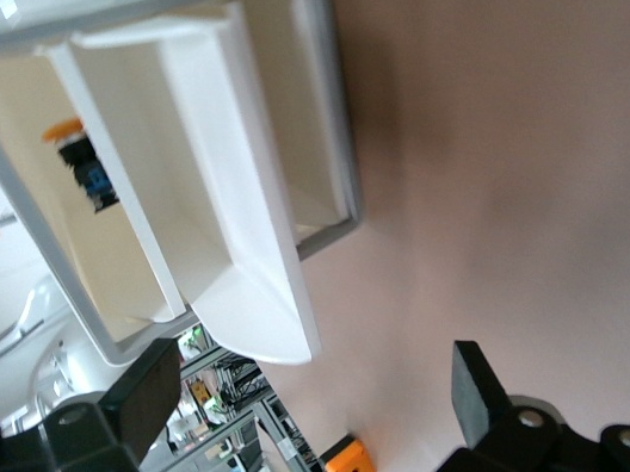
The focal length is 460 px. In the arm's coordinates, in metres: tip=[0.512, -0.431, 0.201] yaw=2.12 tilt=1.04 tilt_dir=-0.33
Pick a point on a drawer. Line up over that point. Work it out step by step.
Drawer: pixel (258, 211)
Going straight down, the gripper lands at: (612, 161)
Gap right in the picture ≈ -0.165 m
Gap up in the picture ≈ -0.070 m
Picture right, in the arm's axes = (cos(yaw), sin(yaw)) = (cos(2.12), sin(2.12)) = (-0.522, 0.853)
Picture up, in the arm's axes = (-sin(yaw), cos(yaw)) = (-0.853, -0.522)
Move = gap right · picture right + gap up · picture up = -0.165 · (-0.522, 0.853) + (-0.070) · (-0.853, -0.522) = (0.146, -0.104) m
New position = tip + move = (0.512, -0.431) + (0.146, -0.104) = (0.658, -0.535) m
Length of the move = √(0.146² + (-0.104)²) = 0.179 m
Lined up before the move (within 0.02 m)? 0.179 ≥ 0.02, so no
